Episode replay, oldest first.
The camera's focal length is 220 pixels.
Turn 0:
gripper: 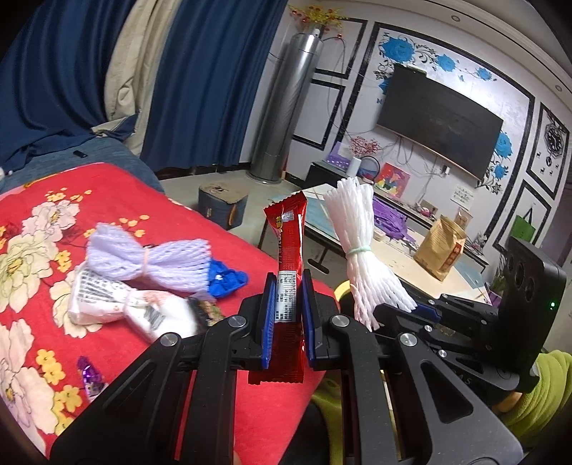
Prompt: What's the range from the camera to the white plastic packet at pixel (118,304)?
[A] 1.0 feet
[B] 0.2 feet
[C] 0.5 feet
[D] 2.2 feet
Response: C

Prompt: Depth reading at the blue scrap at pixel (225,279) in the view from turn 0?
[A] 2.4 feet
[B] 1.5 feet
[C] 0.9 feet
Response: C

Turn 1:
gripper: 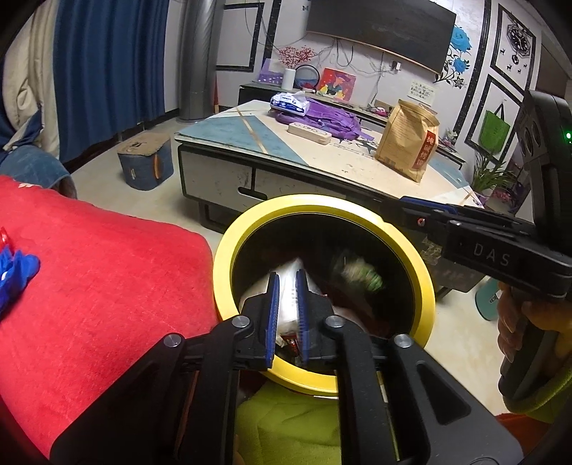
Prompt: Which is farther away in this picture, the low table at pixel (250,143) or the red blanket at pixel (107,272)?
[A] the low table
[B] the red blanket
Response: A

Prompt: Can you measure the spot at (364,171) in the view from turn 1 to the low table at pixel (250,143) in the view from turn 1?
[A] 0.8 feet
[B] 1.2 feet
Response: B

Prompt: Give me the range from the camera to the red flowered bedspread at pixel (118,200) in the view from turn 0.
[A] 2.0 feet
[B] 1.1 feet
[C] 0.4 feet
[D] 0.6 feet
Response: B

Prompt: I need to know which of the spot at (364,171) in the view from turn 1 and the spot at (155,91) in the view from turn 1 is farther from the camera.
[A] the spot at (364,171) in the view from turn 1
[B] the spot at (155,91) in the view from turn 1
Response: B

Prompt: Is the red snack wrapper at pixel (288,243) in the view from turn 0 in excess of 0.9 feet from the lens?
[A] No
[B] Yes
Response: A

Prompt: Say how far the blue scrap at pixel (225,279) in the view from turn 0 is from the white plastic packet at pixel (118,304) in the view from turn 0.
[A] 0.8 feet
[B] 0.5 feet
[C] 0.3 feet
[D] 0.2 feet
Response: B

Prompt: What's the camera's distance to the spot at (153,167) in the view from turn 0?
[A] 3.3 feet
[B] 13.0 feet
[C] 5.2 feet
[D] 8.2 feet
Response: C

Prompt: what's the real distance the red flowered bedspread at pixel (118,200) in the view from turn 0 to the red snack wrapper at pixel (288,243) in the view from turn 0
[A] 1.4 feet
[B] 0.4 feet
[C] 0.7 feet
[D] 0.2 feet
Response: A

